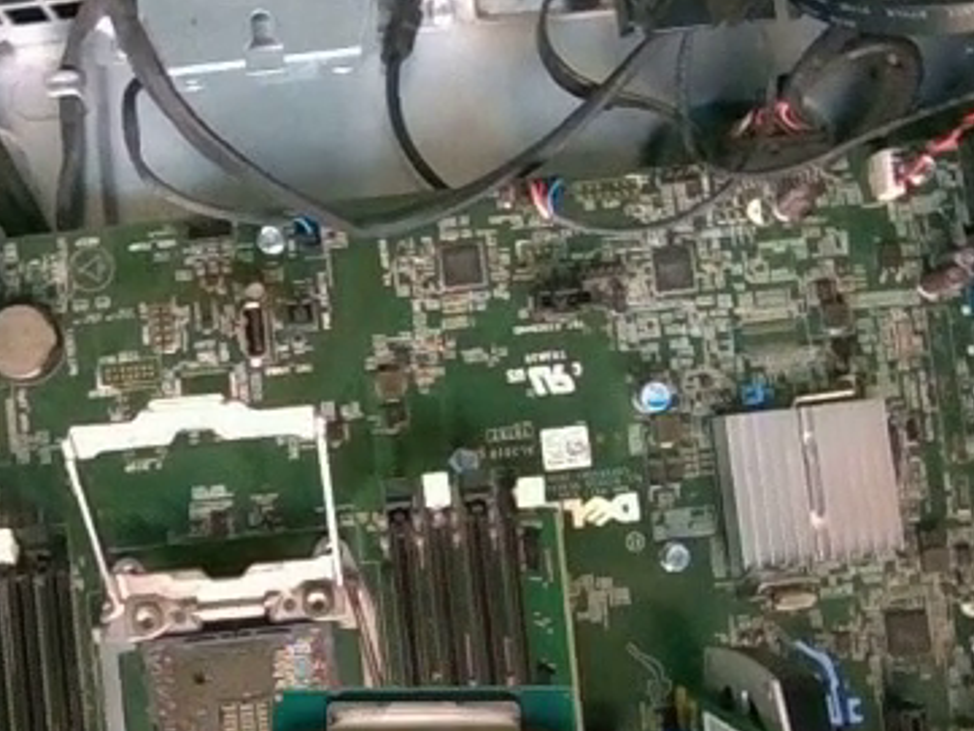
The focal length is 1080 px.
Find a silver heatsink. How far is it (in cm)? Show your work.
Pixel: (810, 473)
Edges: (723, 497), (897, 475)
Size in the image = sqrt((897 - 723)^2 + (497 - 475)^2) = 175 px
True size ≈ 4.7 cm
Depth = focal length * true size / size in the image = 1080 * 4.7 / 175 = 29.0 cm
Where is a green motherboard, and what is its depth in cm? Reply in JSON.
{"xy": [546, 400], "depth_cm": 29.5}
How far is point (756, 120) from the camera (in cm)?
29.2
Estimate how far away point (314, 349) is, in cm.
29.6
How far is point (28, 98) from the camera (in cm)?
31.9
